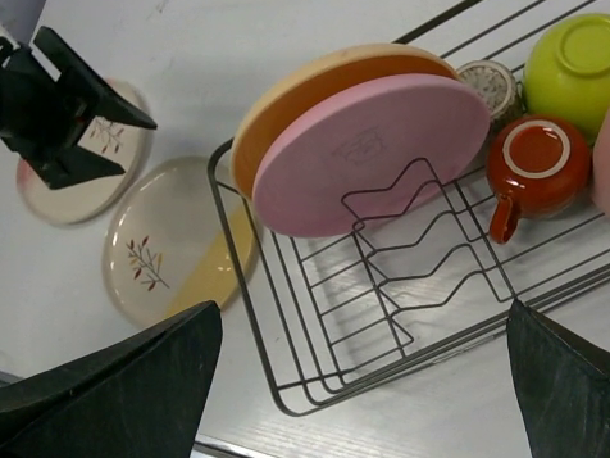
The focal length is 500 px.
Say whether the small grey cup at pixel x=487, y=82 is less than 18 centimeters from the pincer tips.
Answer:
nope
